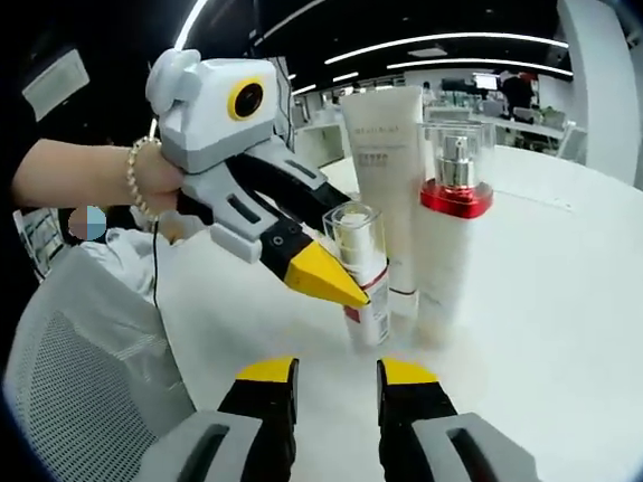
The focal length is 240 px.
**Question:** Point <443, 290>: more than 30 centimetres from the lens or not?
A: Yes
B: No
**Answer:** B

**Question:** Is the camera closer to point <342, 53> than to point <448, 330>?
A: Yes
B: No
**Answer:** B

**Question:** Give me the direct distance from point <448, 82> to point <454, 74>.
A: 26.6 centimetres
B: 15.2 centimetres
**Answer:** A

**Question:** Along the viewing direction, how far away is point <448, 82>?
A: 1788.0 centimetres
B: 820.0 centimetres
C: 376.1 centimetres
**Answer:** C

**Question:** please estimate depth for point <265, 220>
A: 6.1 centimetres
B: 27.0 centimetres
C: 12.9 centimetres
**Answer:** C

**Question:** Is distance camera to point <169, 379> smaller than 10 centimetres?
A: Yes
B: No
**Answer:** B

